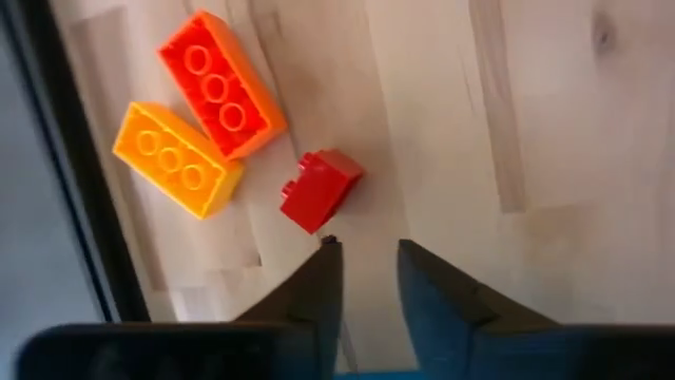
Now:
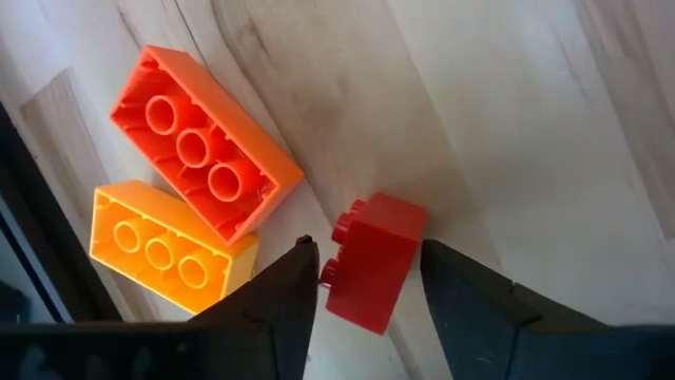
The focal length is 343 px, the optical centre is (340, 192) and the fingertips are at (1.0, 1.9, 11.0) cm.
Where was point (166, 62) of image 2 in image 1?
[210, 24]
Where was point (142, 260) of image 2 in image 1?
[155, 162]
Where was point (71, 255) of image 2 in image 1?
[85, 150]
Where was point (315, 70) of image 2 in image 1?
[312, 53]
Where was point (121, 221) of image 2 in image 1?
[146, 130]
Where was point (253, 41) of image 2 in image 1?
[273, 23]
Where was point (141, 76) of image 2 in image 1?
[189, 29]
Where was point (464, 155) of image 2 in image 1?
[397, 136]
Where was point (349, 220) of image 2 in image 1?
[313, 155]
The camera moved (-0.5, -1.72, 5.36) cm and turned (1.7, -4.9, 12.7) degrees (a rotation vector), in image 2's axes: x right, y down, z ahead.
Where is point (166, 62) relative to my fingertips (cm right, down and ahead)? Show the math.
Match in image 1: (210, 24)
Lens distortion: small
With the camera's turn undone = (210, 24) rotated by (-1.7, 4.9, -12.7) degrees = (213, 69)
Disparity in x = 213 - 166 = 47 px
Pixels from centre = 213 - 340 = -127 px
Depth = (focal length * move right - pixels from centre * move ahead) / disparity = (343 * (-0.5) - (-127) * 5.36) / 47 = (-171.5 - (-680.72)) / 47 = 509.22 / 47 = 10.8 cm
Right of the camera = (x - centre x) * depth / focal length = (166 - 340) * 10.8 / 343 = -5.5 cm
Down from the camera = (y - centre y) * depth / focal length = (62 - 192) * 10.8 / 343 = -4.1 cm
Offset = (right, down, depth) - fingertips = (-5.5, -4.1, 10.8) - (1.0, 1.9, 11.0) = (-6.5, -6.0, -0.2) cm
Between the fingers? no
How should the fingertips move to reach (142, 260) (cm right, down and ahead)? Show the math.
Match in image 1: (155, 162)
Lens distortion: small
With the camera's turn undone = (155, 162) rotated by (-1.7, 4.9, -12.7) degrees = (190, 210)
Disparity in y = 210 - 260 = -50 px
Pixels from centre = 210 - 192 = 18 px
Depth = (focal length * move down - pixels from centre * move ahead) / disparity = (343 * (-1.72) - 18 * 5.36) / (-50) = (-589.96 - 96.48) / (-50) = -686.44 / (-50) = 13.7 cm
Right of the camera = (x - centre x) * depth / focal length = (142 - 340) * 13.7 / 343 = -7.9 cm
Down from the camera = (y - centre y) * depth / focal length = (260 - 192) * 13.7 / 343 = 2.7 cm
Offset = (right, down, depth) - fingertips = (-7.9, 2.7, 13.7) - (1.0, 1.9, 11.0) = (-8.9, 0.8, 2.7) cm
Between the fingers? no
